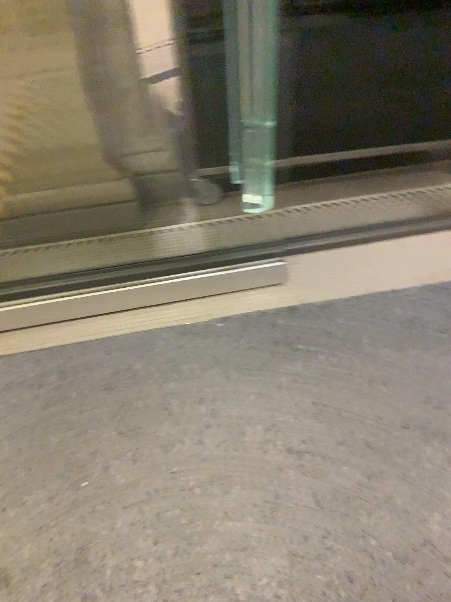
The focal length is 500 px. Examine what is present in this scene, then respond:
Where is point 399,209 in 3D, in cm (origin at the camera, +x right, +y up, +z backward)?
(77, 38, -219)

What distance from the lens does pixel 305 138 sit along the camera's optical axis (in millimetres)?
2074

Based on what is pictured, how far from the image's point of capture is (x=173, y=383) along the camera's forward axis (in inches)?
62.3

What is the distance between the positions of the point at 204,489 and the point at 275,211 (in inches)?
50.9

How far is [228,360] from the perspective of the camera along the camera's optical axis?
1.64 m

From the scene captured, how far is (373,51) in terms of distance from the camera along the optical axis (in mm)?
1838

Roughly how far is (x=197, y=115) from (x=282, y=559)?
1724 mm

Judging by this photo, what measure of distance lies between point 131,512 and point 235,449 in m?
0.32

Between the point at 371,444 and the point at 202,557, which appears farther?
the point at 371,444

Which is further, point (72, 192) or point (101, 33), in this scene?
point (72, 192)

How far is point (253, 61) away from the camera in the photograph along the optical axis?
1841 millimetres

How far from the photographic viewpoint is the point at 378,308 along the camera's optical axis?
176 centimetres

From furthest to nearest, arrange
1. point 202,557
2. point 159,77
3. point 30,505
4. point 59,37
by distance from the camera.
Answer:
point 159,77 > point 59,37 > point 30,505 > point 202,557

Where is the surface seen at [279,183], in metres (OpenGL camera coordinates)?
(0.26, 0.52, -2.34)

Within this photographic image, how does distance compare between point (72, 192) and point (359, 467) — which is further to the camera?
point (72, 192)

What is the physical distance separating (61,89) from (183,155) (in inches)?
23.0

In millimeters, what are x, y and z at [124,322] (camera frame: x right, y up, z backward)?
(-357, -98, -1773)

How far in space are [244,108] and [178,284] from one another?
769mm

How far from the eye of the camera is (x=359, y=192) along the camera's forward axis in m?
2.27

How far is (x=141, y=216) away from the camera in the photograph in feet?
7.12

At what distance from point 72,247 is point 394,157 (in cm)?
145

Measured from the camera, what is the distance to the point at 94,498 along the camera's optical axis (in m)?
1.34

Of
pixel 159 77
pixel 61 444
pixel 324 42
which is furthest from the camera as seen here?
pixel 159 77
